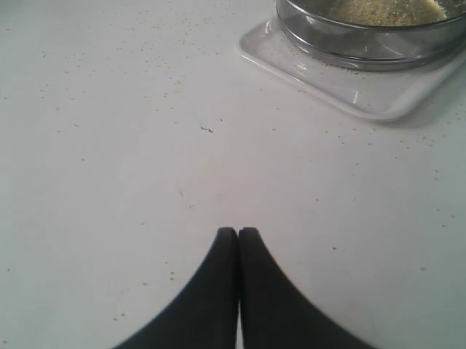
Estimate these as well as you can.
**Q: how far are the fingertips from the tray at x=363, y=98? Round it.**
10in

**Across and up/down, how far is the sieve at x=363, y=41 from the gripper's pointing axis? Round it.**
Right 4in, then up 2in

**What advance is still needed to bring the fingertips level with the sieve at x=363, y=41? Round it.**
9in

